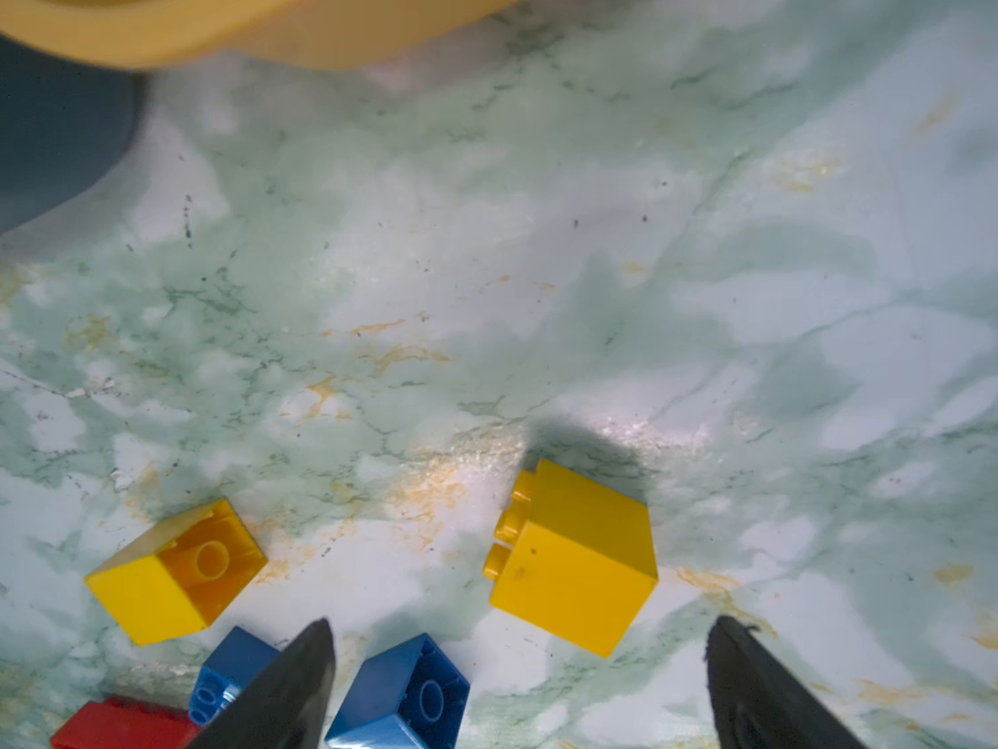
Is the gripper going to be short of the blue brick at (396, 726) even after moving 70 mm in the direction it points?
No

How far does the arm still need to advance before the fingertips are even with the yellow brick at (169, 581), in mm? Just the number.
48

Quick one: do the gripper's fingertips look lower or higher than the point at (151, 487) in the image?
Lower

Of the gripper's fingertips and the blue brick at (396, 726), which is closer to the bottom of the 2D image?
The blue brick at (396, 726)

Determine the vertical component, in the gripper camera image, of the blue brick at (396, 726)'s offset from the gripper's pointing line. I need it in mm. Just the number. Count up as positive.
-82

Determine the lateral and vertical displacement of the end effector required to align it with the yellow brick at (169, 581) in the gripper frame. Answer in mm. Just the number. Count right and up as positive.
[-116, -35]

